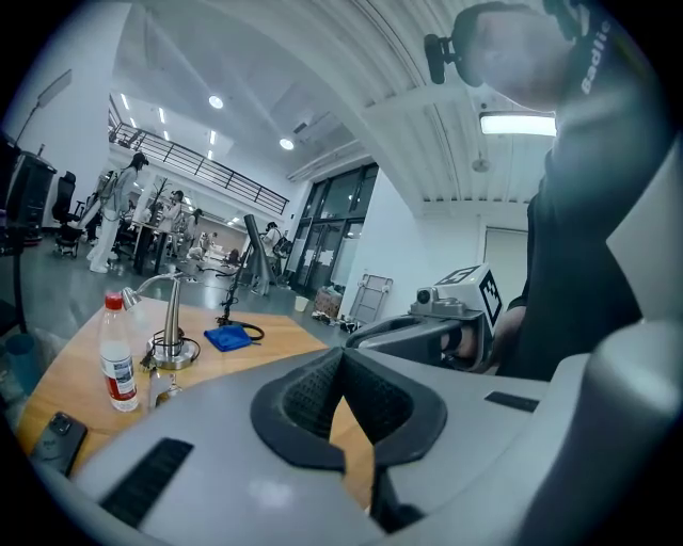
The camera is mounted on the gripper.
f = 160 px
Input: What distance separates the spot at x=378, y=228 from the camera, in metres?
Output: around 3.22 meters
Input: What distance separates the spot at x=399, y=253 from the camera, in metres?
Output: around 2.81 meters
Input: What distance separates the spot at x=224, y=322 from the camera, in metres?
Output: around 0.61 meters
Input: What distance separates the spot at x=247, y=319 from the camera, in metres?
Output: around 0.79 meters
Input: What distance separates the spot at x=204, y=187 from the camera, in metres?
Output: around 3.72 meters
